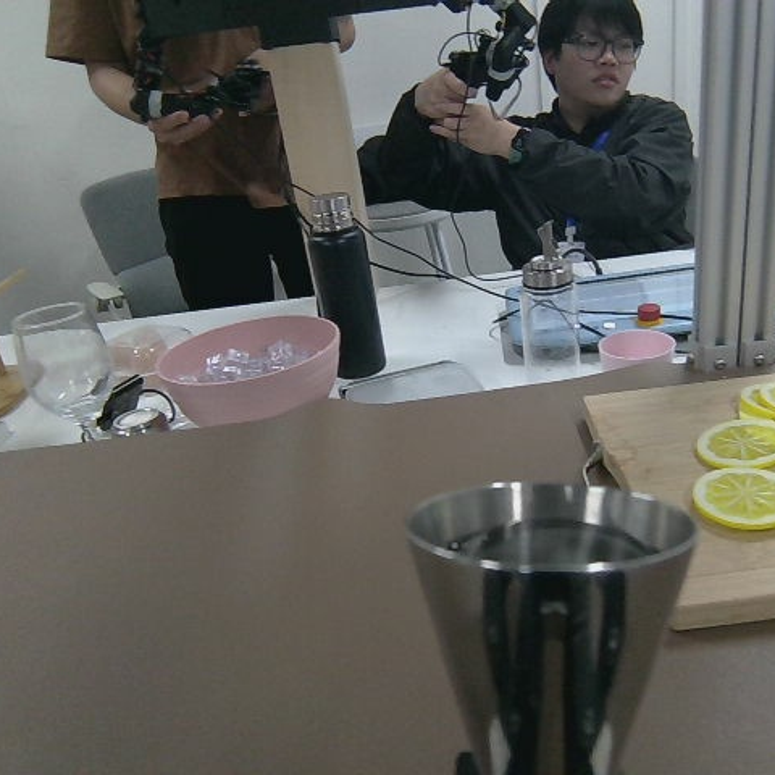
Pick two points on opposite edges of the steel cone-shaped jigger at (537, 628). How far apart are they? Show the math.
Actual size: about 5.8 cm
Endpoints: (436, 628), (664, 628)
Size in the image = 664 - 436 = 228 px
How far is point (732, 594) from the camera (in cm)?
37.0
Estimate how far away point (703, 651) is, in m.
0.360
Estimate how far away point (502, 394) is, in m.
0.638
